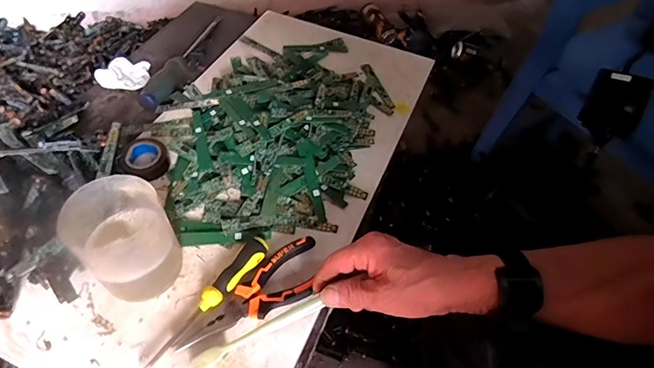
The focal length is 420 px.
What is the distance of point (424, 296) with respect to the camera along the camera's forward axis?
33.3 centimetres

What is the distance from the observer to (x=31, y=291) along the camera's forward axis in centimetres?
38.9

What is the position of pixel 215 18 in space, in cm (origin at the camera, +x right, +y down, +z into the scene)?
(-18.1, -26.9, 68.5)

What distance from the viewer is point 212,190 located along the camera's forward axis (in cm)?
46.2

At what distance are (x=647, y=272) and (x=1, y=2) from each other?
1453 millimetres

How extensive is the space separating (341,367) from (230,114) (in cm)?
52.2

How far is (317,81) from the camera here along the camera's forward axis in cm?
56.9

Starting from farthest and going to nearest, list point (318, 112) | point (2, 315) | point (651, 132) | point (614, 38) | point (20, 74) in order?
point (20, 74), point (614, 38), point (651, 132), point (318, 112), point (2, 315)

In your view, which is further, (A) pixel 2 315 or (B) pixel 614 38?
(B) pixel 614 38

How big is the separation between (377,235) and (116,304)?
248 mm

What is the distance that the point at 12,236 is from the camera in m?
0.392

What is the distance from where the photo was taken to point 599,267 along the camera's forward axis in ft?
1.124

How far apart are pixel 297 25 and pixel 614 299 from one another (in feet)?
1.820

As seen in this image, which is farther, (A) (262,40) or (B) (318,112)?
(A) (262,40)

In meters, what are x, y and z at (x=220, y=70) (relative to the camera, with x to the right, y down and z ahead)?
(-0.153, -0.164, 0.608)

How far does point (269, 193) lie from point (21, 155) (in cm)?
26.5

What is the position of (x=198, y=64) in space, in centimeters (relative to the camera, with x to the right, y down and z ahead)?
(-18.5, -17.4, 61.1)

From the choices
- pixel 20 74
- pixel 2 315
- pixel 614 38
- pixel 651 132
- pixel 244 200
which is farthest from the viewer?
pixel 20 74

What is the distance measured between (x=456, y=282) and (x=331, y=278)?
106 millimetres

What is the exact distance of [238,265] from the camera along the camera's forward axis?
40.8 centimetres

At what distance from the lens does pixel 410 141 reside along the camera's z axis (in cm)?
108.5

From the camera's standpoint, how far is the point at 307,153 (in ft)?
1.572

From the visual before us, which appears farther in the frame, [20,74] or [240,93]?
[20,74]
